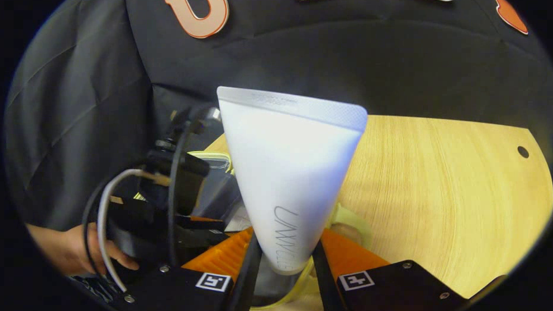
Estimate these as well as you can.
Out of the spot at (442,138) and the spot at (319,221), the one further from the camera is the spot at (442,138).
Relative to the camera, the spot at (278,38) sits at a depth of 39.8cm.
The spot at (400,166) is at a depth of 33.6cm.
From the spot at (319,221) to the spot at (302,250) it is 3.3cm.
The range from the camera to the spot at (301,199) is 6.9cm.
